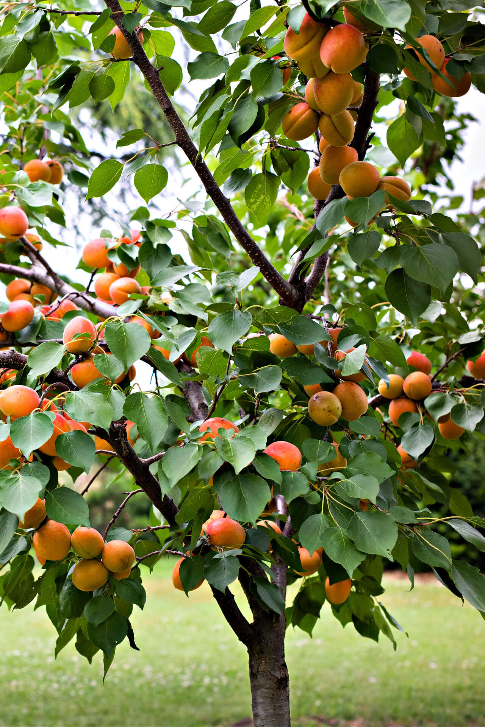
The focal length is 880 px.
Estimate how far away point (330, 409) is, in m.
0.956
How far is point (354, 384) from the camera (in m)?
0.983
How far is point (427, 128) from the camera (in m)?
1.017
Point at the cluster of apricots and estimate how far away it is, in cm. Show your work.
Position in the image: (344, 101)
Endpoints: (344, 9), (351, 225)
Size in the image = sqrt((351 - 344)^2 + (225 - 9)^2) = 216 px
Real size: about 22.1 cm
Depth = focal length * real size / size in the image = 880 * 22.1 / 216 = 90.0 cm
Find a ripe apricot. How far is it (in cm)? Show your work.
Position in the image: (343, 49)
Endpoints: (334, 72), (352, 25)
Size in the image = sqrt((352 - 334)^2 + (72 - 25)^2) = 50 px
Real size: about 4.6 cm
Depth = focal length * real size / size in the image = 880 * 4.6 / 50 = 81.0 cm
